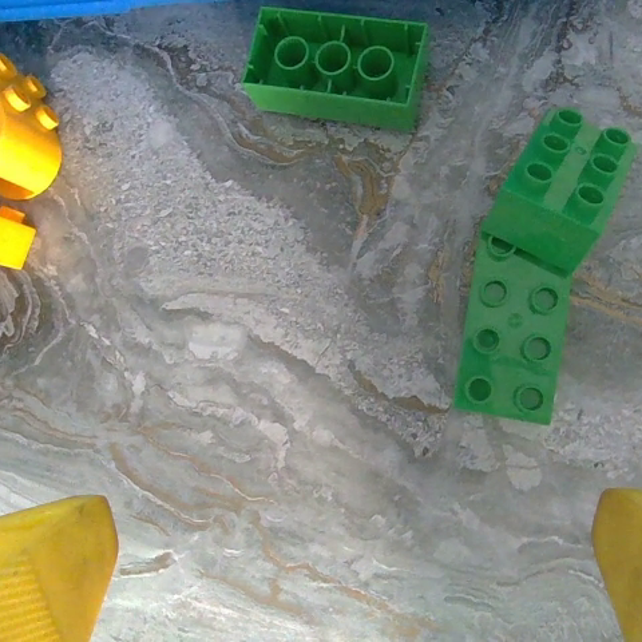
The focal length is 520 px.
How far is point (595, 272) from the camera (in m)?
0.185
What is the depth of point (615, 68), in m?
0.191
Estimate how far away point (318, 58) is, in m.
0.189
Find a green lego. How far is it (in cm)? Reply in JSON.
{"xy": [318, 66], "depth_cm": 18.8}
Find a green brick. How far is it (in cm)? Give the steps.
Location: (557, 199)
Edges: (517, 162), (611, 210)
Size in the image = √((611 − 517)² + (210 − 162)²) = 106 px
Actual size ≈ 3.1 cm
Distance from the camera = focal length × actual size / size in the image = 520 × 3.1 / 106 = 15.2 cm
